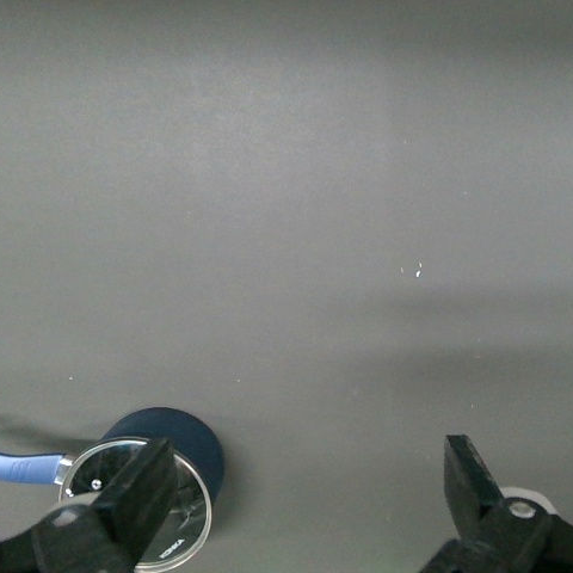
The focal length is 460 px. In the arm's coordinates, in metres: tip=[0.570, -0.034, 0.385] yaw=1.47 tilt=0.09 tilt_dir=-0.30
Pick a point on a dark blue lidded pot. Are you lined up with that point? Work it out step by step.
Dark blue lidded pot: at (196, 441)
Spot straight below the gripper: (337, 286)
Gap right in the picture ~ -0.171 m
Gap up in the picture ~ -0.179 m
Picture right, in the arm's axes = (cos(yaw), sin(yaw)) = (cos(1.47), sin(1.47)) = (0.101, 0.995)
Picture up, in the arm's axes = (-sin(yaw), cos(yaw)) = (-0.995, 0.101)
Move = gap right * picture right + gap up * picture up = -0.171 * (0.101, 0.995) + (-0.179) * (-0.995, 0.101) = (0.161, -0.188) m
New position = tip + move = (0.570, -0.034) + (0.161, -0.188) = (0.731, -0.222) m
Distance to move = sqrt(0.161**2 + (-0.188)**2) = 0.248 m
Lined up (within 0.02 m)? 0.248 >= 0.02, so no
